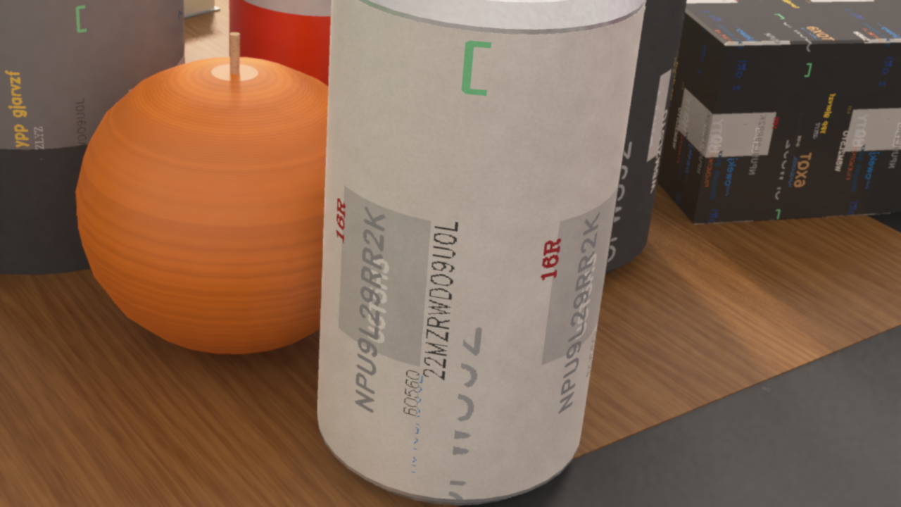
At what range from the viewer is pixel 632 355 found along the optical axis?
1.245ft

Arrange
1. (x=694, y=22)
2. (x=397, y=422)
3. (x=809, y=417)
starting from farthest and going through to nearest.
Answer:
(x=694, y=22) → (x=809, y=417) → (x=397, y=422)

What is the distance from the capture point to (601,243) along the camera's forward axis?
0.978ft

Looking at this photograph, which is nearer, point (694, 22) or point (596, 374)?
point (596, 374)

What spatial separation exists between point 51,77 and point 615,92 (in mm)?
169

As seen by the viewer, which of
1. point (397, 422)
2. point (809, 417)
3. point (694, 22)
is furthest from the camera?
point (694, 22)

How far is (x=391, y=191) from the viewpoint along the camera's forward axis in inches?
10.97

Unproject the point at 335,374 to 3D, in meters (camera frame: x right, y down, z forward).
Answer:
(-0.027, 0.028, 0.313)

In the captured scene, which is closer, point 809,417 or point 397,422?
point 397,422

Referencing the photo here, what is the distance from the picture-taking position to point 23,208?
383 mm

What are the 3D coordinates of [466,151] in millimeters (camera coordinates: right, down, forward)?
(3, -20, 269)

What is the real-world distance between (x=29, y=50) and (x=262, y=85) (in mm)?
71

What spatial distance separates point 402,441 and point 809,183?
0.698ft

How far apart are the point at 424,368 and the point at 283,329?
0.060 meters

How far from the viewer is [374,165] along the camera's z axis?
0.915 ft

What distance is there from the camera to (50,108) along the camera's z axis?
0.371m

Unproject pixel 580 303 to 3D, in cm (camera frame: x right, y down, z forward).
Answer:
(2.9, 1.1, 29.9)

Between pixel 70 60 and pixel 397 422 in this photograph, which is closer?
pixel 397 422

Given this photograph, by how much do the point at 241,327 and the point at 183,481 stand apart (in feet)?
0.134

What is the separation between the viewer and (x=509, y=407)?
300 mm

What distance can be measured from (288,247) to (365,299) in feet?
0.129

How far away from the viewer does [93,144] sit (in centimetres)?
34.2

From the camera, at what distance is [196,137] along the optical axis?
12.72 inches
